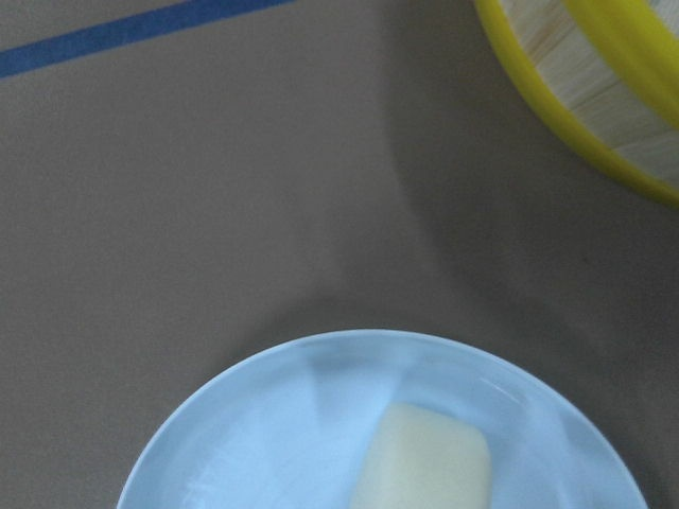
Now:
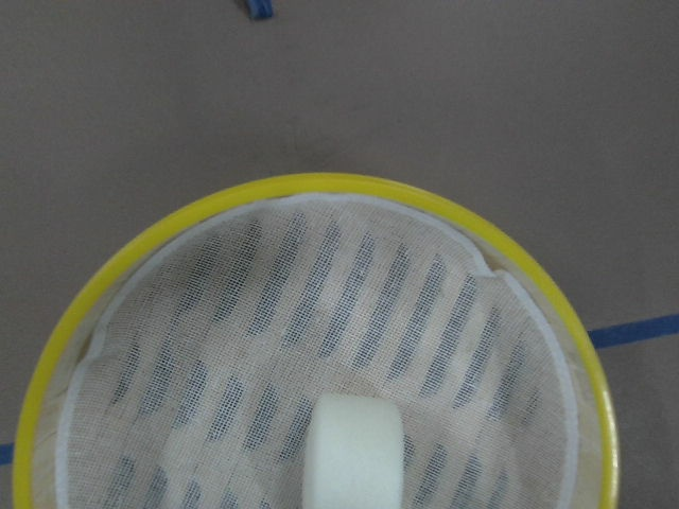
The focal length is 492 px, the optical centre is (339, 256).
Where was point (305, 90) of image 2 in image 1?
out of view
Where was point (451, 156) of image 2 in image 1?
out of view
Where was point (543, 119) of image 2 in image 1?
out of view
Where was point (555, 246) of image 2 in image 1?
out of view
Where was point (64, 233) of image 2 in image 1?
out of view
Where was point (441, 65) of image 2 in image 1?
out of view
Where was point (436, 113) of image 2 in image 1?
out of view
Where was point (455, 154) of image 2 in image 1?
out of view
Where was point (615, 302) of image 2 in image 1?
out of view
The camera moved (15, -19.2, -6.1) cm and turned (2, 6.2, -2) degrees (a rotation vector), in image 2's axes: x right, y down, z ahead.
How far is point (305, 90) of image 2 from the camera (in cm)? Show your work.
Match in image 1: out of view, so can't triangulate
Depth by eye ≈ 23.5 cm
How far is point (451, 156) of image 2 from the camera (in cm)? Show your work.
Match in image 1: out of view, so can't triangulate
Depth by eye ≈ 23.9 cm
